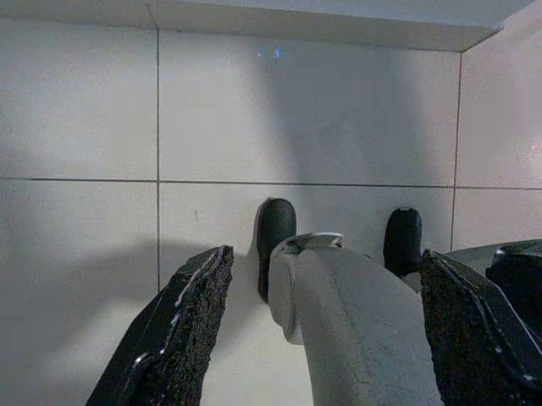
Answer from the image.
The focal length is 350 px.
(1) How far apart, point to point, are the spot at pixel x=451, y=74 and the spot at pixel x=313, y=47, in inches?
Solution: They're about 11.3 in apart.
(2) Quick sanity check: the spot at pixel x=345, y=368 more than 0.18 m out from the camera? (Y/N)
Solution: N
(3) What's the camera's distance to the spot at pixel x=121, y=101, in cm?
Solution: It's about 59.1 cm away.
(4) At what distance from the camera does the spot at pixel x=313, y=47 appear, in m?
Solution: It's about 0.633 m away.
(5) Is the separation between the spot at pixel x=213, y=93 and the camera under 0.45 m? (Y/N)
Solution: N
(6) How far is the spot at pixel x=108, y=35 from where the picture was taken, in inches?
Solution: Looks like 22.9 in.
